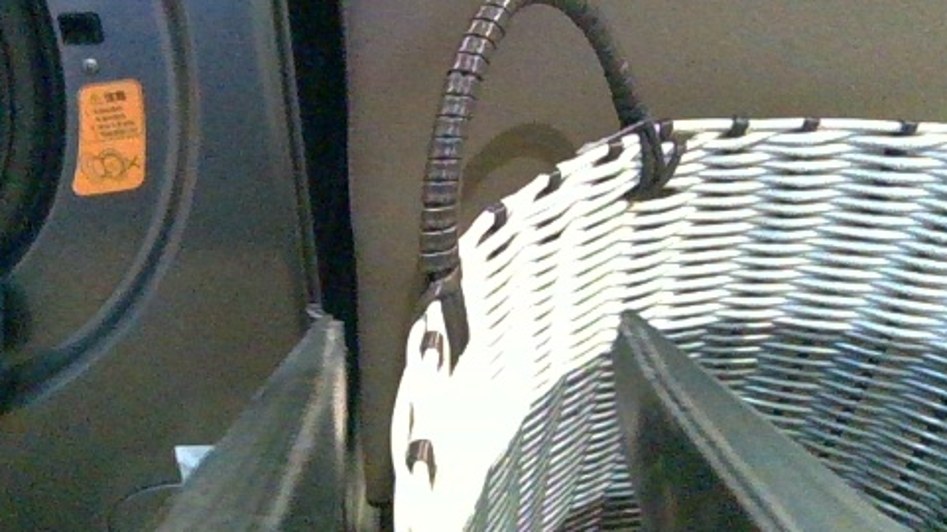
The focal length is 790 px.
end effector approach offset of the white woven basket at (790,247) = 0.24 m
the white woven basket at (790,247) lateral displacement from the fingertips = right by 0.19 m
